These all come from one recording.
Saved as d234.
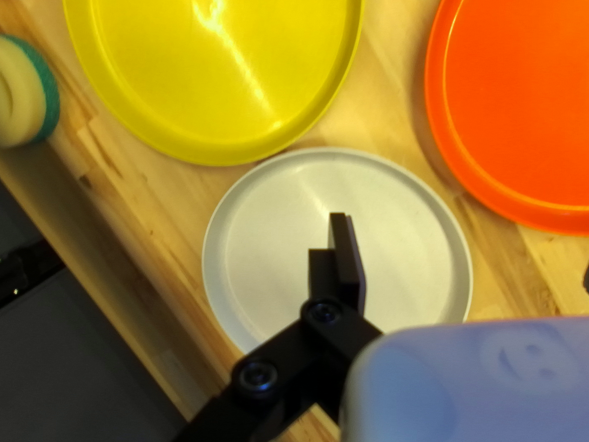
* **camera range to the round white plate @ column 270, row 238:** 42.4 cm
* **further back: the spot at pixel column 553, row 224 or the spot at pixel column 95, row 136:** the spot at pixel column 95, row 136
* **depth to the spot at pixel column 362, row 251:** 40.8 cm
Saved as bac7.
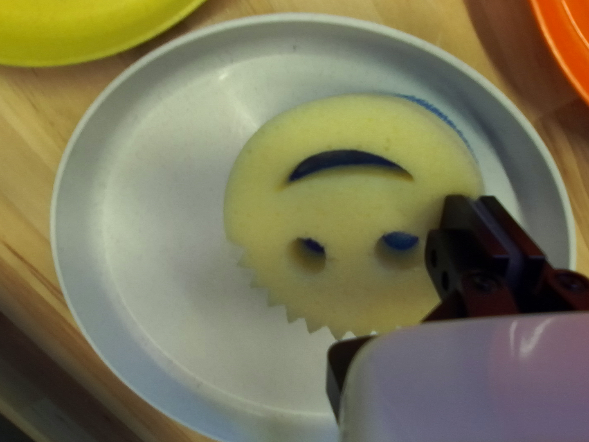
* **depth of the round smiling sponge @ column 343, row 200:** 15.8 cm
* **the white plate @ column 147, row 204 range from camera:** 22.7 cm
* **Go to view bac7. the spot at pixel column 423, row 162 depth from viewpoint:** 14.8 cm
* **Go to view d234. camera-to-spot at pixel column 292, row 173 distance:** 39.6 cm
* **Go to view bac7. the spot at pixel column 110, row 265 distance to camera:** 24.6 cm
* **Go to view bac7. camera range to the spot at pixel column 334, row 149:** 15.0 cm
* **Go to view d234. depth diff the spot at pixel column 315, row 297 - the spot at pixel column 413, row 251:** -28.6 cm
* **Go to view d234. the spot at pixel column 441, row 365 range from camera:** 7.1 cm
